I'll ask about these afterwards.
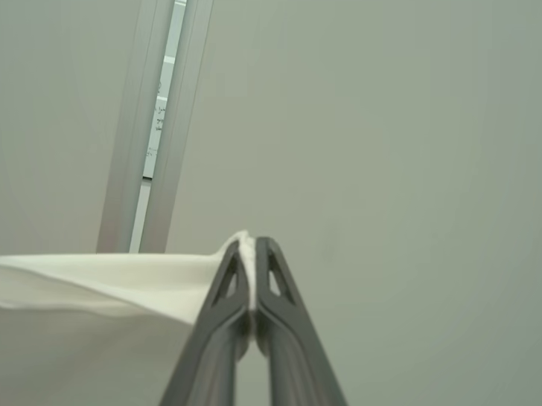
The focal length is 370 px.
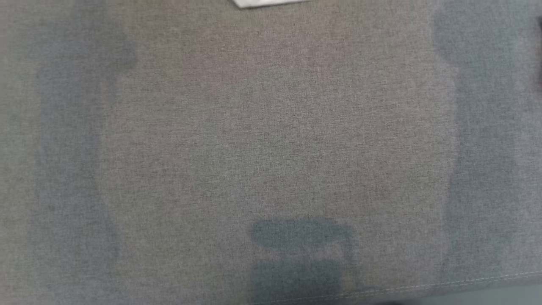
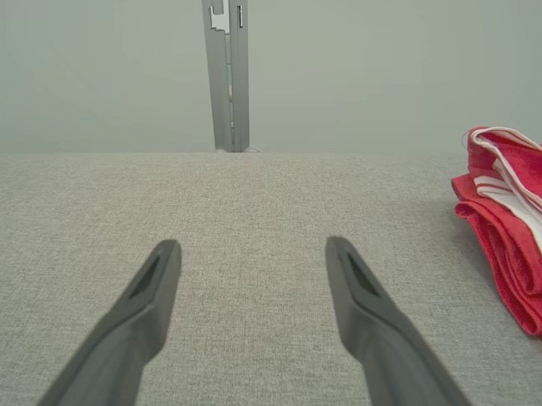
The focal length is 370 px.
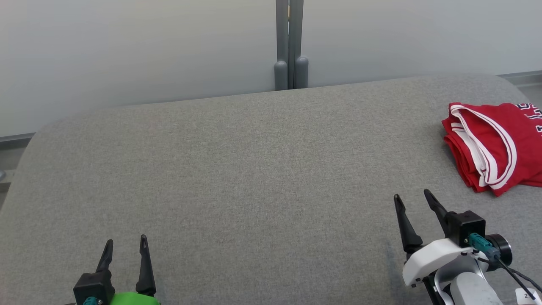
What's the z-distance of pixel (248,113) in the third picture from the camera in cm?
75.0
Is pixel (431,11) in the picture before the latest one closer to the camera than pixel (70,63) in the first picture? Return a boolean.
false
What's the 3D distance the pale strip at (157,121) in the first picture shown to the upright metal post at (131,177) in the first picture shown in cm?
8.1
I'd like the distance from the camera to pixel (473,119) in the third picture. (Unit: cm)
74.8
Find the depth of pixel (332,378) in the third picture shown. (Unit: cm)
19.5
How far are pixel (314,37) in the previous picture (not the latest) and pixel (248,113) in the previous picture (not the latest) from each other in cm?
18.3
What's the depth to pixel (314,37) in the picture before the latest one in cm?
68.0
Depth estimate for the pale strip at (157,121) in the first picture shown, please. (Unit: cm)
47.1
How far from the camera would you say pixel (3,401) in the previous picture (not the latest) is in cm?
17.6
